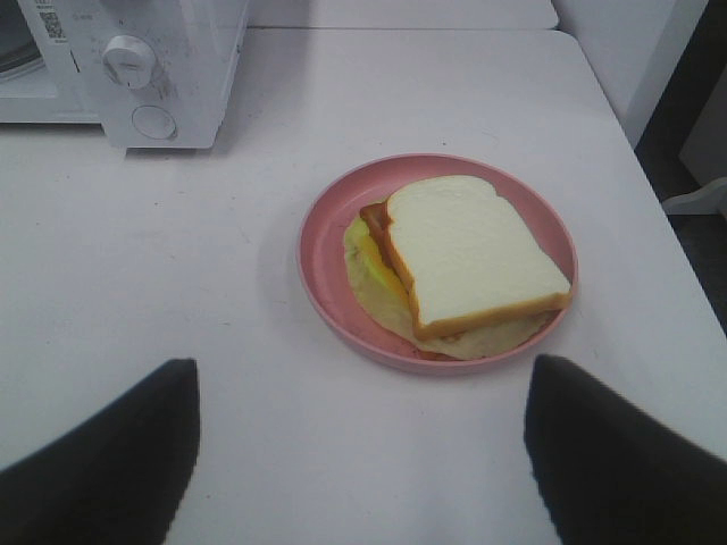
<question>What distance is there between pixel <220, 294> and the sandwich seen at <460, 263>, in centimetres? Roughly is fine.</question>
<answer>about 18 cm</answer>
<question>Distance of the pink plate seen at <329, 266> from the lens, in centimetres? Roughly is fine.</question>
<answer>about 45 cm</answer>
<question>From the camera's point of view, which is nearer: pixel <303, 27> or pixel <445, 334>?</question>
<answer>pixel <445, 334></answer>
